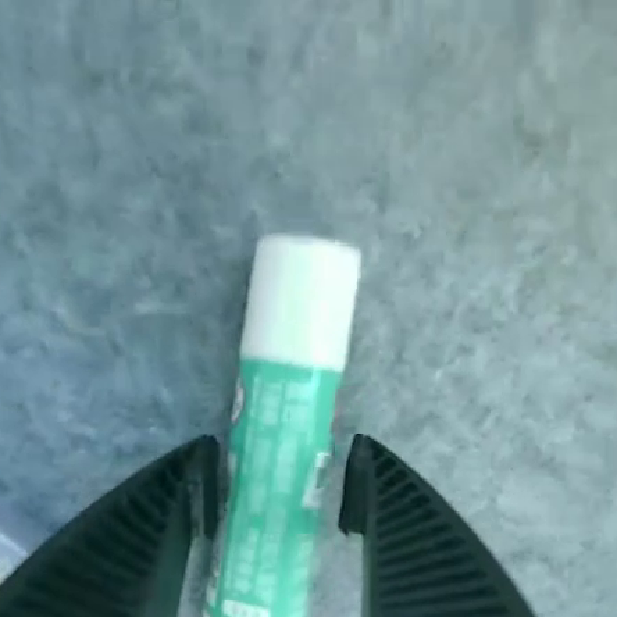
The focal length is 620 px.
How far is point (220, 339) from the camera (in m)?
0.129
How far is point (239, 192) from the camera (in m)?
0.129
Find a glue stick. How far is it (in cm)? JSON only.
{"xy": [303, 284], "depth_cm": 11.5}
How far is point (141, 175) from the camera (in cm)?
12.7
